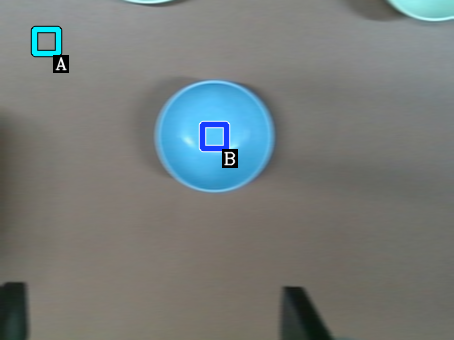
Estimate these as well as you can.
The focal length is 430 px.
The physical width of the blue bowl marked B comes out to 13.8cm.
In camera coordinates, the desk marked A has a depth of 54.0cm.
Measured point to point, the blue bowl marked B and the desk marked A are 24.3cm apart.
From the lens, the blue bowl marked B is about 55.3cm away.
